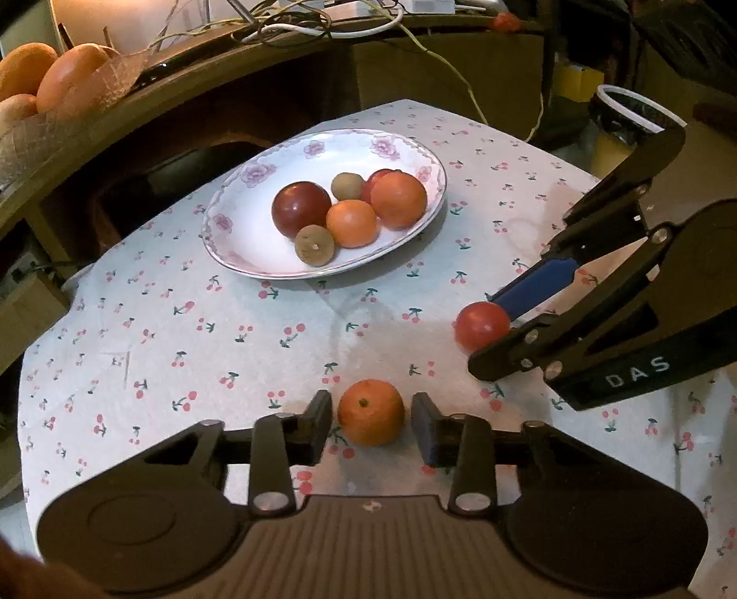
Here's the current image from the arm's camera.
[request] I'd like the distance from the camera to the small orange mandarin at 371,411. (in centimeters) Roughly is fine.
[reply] Approximately 14 cm.
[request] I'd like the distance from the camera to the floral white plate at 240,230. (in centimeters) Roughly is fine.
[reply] Approximately 25 cm.
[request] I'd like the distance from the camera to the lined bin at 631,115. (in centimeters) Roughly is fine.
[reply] Approximately 40 cm.
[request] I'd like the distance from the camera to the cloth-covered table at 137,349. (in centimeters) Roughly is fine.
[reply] Approximately 21 cm.
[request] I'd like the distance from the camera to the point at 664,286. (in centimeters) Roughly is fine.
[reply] Approximately 7 cm.
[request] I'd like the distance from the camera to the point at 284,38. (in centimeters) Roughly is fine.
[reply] Approximately 26 cm.
